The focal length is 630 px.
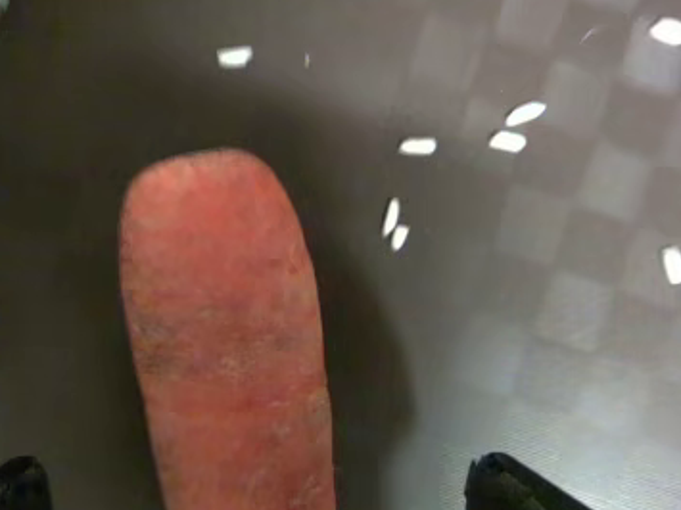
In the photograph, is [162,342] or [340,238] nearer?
[162,342]

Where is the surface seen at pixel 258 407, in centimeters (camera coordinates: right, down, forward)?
(-1.3, 2.4, 9.7)

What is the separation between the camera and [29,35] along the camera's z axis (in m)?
0.110

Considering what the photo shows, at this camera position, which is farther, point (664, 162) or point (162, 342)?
point (664, 162)

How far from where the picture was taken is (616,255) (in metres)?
0.123

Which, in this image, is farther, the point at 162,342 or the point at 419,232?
the point at 419,232

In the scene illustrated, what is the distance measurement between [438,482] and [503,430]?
0.015 m

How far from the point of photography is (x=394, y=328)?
11.7cm

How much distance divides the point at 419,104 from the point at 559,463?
7.1 cm

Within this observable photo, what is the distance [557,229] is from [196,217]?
67 mm

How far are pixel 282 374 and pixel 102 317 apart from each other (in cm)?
3.7

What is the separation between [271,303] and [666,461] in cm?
8.1

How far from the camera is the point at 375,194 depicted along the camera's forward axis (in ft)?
0.384

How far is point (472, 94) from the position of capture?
0.120 meters

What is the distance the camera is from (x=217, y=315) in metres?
0.095

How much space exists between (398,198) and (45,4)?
0.247 feet

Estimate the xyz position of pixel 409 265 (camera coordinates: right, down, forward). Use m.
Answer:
(0.012, 0.002, 0.117)

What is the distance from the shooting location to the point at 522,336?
0.120m

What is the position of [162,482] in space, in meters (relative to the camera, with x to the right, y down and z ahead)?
(-0.030, 0.038, 0.101)

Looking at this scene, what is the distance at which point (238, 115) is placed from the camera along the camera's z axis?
0.115m

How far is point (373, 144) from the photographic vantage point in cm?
11.8
